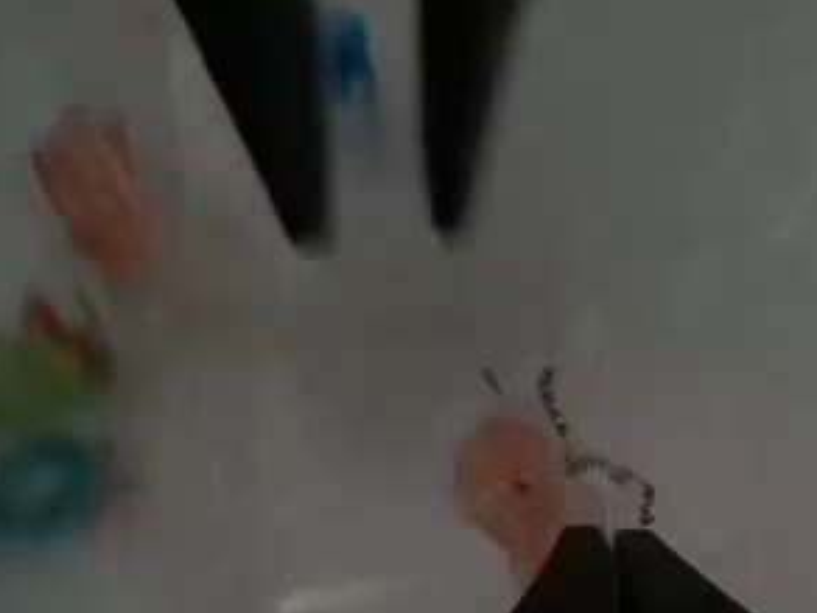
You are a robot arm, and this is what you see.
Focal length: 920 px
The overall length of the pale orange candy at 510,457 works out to 40 millimeters.
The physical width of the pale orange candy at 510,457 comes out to 27 millimeters.
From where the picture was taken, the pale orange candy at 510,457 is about 237 millimeters away.
